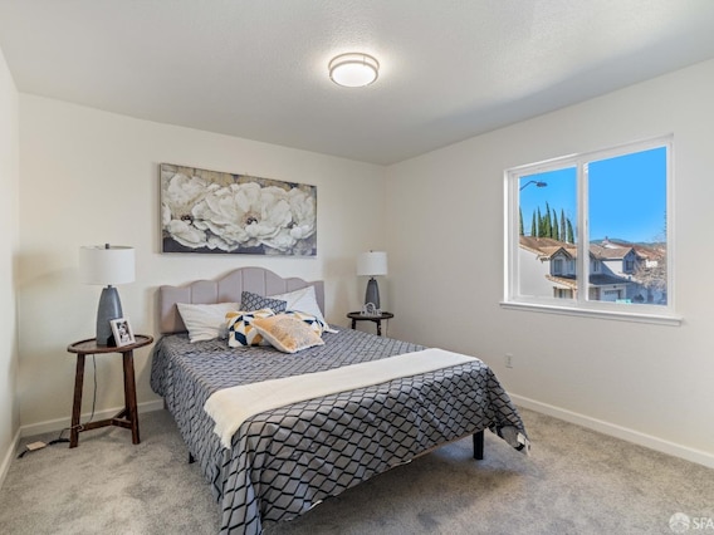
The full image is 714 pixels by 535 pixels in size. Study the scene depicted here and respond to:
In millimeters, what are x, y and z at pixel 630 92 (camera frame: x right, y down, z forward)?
(1870, -1201, 2632)

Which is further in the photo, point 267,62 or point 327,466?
point 267,62

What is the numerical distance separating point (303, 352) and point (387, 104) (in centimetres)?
194

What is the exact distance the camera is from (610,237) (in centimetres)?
287

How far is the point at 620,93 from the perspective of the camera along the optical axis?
268cm

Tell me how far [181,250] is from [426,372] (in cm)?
234

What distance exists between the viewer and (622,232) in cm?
280

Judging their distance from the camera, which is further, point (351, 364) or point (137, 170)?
point (137, 170)

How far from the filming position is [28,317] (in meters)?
2.70

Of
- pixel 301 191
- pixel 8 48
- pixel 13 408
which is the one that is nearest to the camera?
pixel 8 48

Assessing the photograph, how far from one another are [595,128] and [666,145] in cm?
46

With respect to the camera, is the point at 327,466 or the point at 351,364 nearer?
the point at 327,466

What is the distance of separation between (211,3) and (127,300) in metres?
2.33

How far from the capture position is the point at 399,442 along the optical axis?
1.92 m

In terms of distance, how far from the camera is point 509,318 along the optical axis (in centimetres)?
340

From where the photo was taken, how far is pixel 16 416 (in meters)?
2.60

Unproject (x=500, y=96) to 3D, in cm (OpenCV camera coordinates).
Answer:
(104, -124, 276)

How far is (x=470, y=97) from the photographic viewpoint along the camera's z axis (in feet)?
9.10

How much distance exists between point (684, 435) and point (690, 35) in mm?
2351

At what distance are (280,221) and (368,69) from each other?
1.93m

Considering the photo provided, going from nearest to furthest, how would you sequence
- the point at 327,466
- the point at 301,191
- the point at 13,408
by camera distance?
1. the point at 327,466
2. the point at 13,408
3. the point at 301,191

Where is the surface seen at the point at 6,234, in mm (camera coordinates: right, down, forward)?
(-2179, -207, 2337)

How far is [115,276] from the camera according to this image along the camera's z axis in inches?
101
